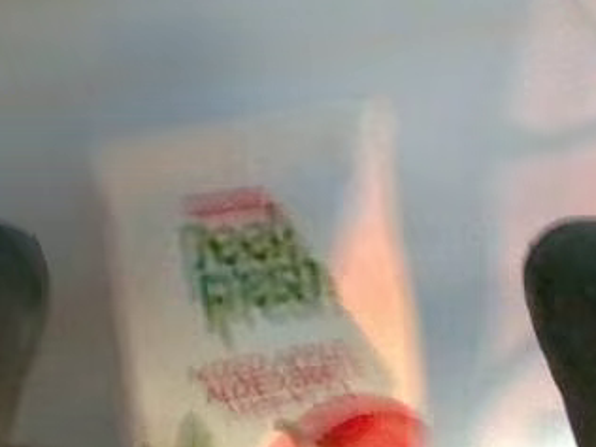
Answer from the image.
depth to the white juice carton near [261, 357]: 17.9 centimetres
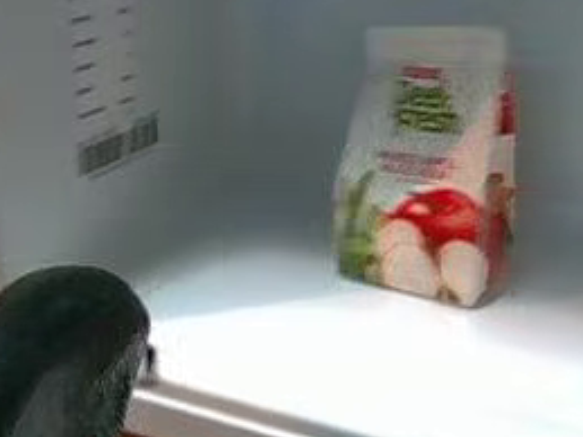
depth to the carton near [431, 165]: 39.3 centimetres
